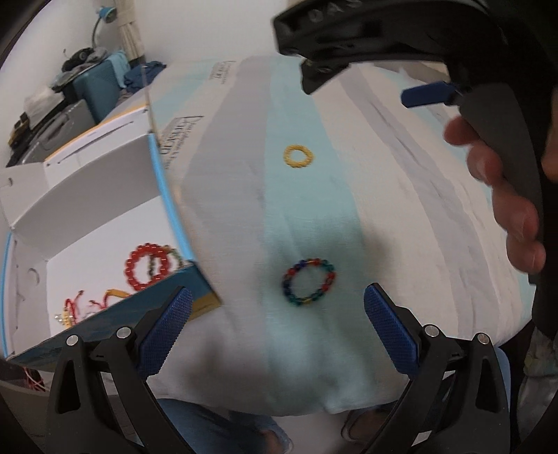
**Taking depth into account, what's the distance between the open white cardboard box at pixel 105,244 and the point at 242,57? Report lengths in cm. Just the number.**
107

**How far does the camera sit from the open white cardboard box at pixel 105,244? Report lengths in cm. Just the number.**
27

**Distance of the point at 217,358 from the lens? Report lengths in cm. Just the number.**
20

**At what distance from the camera does the point at 161,201 appear? Report lengths in cm. Just the number.**
32

